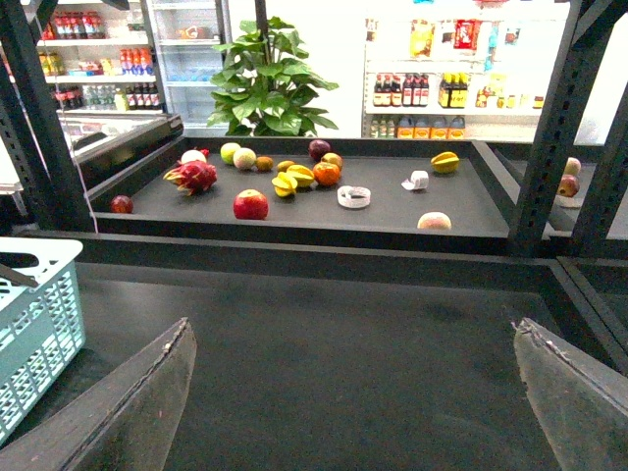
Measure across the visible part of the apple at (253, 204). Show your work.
Actual size ~ 8.9 cm
Edge pixels: (234, 204), (267, 204)
Size in pixels = 267 - 234 = 33 px
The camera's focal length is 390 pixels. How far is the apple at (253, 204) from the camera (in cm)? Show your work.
Depth = focal length * actual size / size in pixels = 390 * 8.9 / 33 = 105.2 cm
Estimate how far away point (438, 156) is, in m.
1.347
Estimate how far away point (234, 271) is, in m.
0.867
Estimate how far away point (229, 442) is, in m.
0.534
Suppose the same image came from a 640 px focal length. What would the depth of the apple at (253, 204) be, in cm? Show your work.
Depth = focal length * actual size / size in pixels = 640 * 8.9 / 33 = 172.6 cm
